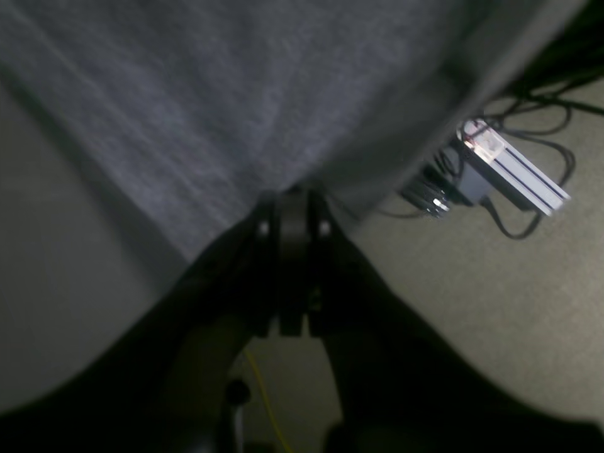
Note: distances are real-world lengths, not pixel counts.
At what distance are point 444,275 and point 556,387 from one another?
466 mm

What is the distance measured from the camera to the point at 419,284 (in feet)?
3.106

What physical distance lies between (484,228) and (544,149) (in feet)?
0.742

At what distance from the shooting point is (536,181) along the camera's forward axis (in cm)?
78.5

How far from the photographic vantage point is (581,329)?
92.6 cm

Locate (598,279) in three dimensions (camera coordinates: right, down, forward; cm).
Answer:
(75.5, 13.6, 88.8)

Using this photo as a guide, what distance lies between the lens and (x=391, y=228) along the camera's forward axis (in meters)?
0.919

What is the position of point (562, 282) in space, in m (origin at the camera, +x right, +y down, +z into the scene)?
(0.671, 0.144, 0.900)

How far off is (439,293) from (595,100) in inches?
22.54

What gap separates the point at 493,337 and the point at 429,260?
0.290 m

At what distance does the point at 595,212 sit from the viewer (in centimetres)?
84.9

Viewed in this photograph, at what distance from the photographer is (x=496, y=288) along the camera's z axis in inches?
36.38

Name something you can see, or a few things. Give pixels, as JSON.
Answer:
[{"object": "power strip", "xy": [508, 167]}, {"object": "cloth", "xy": [194, 95]}]

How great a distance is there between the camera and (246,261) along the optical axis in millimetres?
83

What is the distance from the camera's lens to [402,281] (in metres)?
0.951
